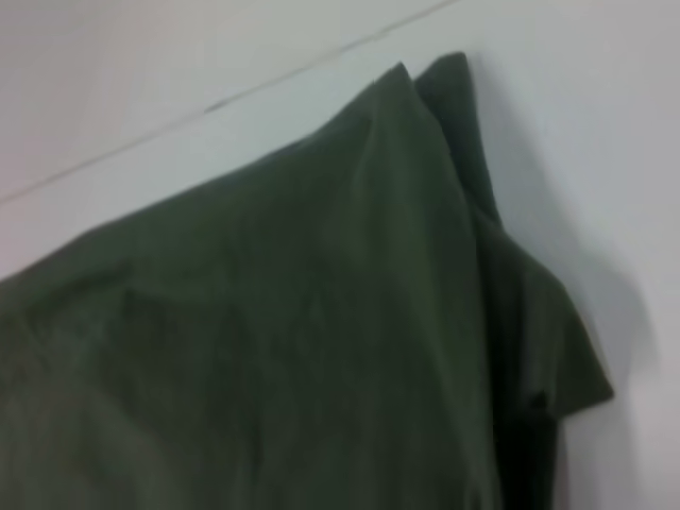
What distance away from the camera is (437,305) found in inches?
9.72

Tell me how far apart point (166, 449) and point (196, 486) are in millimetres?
24

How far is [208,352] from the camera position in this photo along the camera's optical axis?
302mm

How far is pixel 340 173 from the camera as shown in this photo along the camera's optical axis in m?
0.301

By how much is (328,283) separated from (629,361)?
0.124 metres

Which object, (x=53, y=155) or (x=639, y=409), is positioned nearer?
(x=639, y=409)

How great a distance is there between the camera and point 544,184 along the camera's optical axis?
26.2cm

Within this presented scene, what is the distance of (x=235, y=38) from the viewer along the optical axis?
42.3 cm

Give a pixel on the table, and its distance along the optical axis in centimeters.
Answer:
(594, 160), 25.5 centimeters

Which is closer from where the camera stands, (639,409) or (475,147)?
(639,409)

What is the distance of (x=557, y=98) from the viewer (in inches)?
10.83

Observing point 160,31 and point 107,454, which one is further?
point 160,31

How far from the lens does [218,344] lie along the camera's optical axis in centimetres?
30.1

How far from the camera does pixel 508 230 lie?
0.856 ft

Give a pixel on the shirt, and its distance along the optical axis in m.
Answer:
[275,328], 0.289 m

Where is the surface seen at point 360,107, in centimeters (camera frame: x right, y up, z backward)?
(0.7, 7.1, -30.6)

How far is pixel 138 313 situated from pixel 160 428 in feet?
0.207

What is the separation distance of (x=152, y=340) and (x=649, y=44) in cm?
25.9

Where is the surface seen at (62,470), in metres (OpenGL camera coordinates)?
(-0.139, -0.105, -0.319)
